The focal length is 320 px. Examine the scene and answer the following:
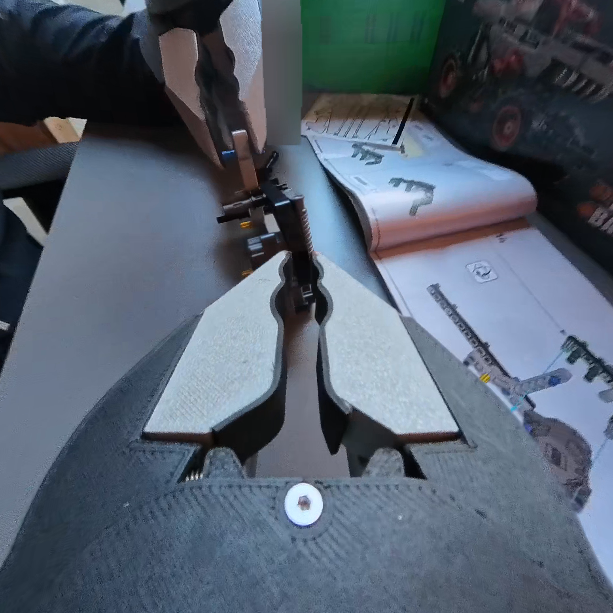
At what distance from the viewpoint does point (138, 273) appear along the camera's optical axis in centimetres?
22.5

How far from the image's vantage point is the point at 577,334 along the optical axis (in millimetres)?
192

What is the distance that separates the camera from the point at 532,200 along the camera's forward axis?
225 millimetres

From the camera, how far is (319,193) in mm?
268

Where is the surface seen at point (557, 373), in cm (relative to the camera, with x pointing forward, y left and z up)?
(18.1, -13.7, -3.5)

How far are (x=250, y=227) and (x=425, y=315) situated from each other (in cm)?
13.9

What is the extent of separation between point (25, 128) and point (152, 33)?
101.3 centimetres

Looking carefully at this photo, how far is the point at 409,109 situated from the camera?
1.102ft

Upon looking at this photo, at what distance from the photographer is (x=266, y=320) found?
9.4 cm

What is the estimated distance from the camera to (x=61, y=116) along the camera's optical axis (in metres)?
0.332

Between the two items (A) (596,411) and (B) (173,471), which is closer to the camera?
(B) (173,471)

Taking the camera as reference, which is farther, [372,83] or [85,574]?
[372,83]

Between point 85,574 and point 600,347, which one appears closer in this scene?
point 85,574

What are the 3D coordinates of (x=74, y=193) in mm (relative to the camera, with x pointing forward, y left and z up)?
(274, 207, 102)

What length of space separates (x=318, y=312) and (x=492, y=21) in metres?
0.281

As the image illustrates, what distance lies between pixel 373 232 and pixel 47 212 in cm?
51.7

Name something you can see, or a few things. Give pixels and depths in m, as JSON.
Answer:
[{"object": "green bin", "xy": [366, 29], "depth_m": 0.304}, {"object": "open instruction booklet", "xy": [457, 193], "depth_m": 0.221}, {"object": "loose black stick", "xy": [403, 122], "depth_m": 0.323}, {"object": "Lego box", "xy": [539, 50], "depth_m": 0.207}, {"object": "grey beam", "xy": [243, 156], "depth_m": 0.169}]

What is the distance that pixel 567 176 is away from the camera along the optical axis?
218 millimetres
